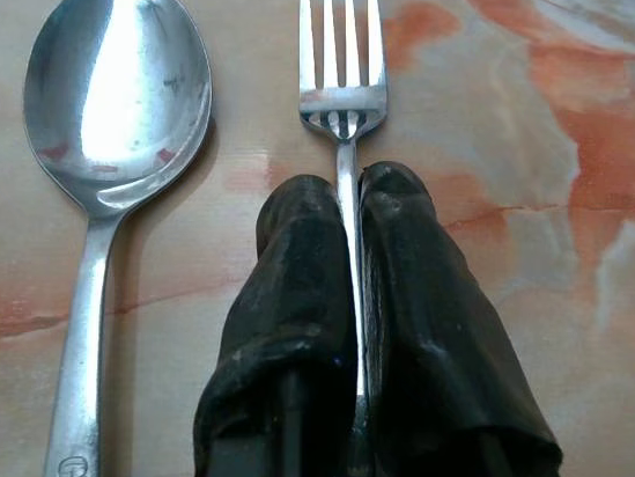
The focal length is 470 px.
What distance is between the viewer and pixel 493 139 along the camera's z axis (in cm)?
12.7

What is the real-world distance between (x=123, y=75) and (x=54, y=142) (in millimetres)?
23

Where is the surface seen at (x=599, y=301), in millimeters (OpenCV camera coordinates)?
(64, 14, 105)

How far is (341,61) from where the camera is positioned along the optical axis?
0.119 metres

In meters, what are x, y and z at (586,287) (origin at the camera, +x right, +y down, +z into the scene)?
(0.062, 0.011, 0.106)

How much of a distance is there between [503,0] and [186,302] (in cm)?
13.3

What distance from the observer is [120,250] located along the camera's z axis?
0.320 feet

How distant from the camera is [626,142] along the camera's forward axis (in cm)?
12.6

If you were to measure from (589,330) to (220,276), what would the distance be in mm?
82

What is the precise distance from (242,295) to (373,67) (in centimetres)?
7.8

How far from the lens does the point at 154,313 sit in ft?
0.304

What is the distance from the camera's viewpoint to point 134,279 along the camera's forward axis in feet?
0.313

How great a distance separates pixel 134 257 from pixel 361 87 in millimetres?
67

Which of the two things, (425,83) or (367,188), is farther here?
(425,83)

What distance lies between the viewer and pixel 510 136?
0.127 metres

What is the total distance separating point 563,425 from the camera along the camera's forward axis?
0.099 metres

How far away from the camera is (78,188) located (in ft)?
0.334

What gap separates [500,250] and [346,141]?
0.047 m

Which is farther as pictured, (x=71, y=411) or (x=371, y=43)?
(x=371, y=43)

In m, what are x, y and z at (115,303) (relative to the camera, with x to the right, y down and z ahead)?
(-0.040, 0.013, 0.092)
